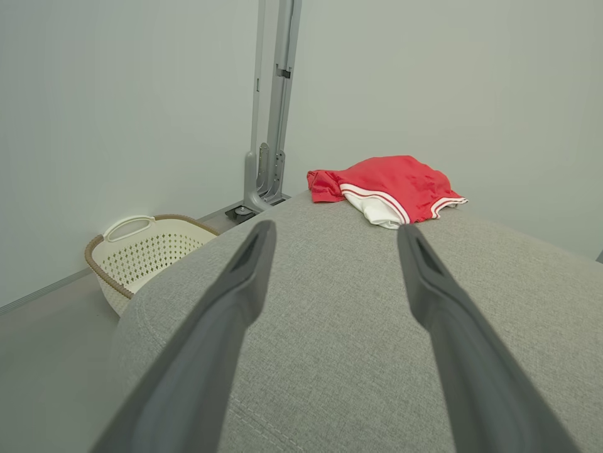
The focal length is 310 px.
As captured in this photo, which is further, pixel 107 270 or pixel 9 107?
pixel 107 270

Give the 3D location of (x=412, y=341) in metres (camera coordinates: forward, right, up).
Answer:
(0.266, 0.099, -0.102)

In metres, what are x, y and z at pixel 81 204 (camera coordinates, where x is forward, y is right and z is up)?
(0.616, -0.421, 0.042)

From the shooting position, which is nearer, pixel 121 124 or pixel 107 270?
pixel 121 124

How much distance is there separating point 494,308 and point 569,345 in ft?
0.24

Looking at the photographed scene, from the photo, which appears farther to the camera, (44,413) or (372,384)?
(44,413)

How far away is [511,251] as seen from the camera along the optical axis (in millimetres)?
405

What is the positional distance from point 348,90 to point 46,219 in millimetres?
752

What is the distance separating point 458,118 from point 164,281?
0.74 metres

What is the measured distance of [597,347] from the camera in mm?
268

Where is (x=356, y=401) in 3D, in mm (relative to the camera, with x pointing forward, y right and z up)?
(230, 42, -131)

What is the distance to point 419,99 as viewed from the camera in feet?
2.48

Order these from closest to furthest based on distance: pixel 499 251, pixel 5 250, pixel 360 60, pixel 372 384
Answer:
pixel 372 384, pixel 499 251, pixel 5 250, pixel 360 60

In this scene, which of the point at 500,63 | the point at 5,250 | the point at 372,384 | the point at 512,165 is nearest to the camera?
the point at 372,384

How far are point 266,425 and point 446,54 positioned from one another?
81.4 cm

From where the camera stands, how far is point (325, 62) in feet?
2.80

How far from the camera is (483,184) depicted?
74.9 cm

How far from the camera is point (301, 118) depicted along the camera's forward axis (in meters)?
0.96

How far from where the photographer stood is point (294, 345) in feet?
0.87

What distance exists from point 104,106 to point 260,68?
0.43 metres

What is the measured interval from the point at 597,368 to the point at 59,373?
73.6 centimetres

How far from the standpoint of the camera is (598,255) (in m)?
0.67

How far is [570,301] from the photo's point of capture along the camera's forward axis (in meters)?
0.32
